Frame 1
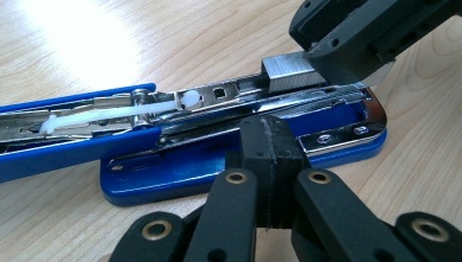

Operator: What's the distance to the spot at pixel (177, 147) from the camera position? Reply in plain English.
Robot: Around 10.6 cm.
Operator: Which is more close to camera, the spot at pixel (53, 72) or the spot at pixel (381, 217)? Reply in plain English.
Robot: Going with the spot at pixel (381, 217).
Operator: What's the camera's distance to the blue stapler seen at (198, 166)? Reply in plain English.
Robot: 10.8 cm or so.
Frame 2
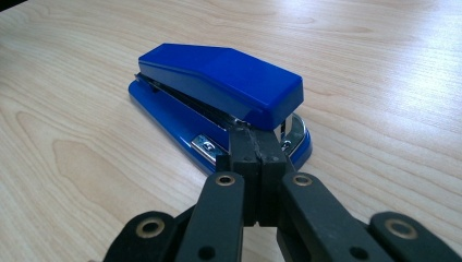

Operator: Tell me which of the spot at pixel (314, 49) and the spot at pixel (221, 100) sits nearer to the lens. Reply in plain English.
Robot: The spot at pixel (221, 100) is closest.
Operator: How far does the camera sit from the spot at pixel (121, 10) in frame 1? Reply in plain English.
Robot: It's about 19.6 cm away.
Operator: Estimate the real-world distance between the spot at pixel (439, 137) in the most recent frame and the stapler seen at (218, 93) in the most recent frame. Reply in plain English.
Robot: Roughly 12.7 cm in a straight line.
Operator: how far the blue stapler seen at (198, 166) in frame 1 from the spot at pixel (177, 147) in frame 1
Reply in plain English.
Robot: I'd say 1.2 cm.
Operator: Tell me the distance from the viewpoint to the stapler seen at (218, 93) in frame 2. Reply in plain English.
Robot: Roughly 10.1 cm from the viewpoint.
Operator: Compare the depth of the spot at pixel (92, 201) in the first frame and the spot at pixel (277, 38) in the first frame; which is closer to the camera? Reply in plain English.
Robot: The spot at pixel (92, 201) in the first frame is closer.
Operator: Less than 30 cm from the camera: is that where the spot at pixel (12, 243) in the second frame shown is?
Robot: yep
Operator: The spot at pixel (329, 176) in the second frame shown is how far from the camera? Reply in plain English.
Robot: Roughly 12.5 cm.
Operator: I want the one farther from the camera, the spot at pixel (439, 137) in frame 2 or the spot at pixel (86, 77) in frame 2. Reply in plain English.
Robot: The spot at pixel (86, 77) in frame 2 is further.
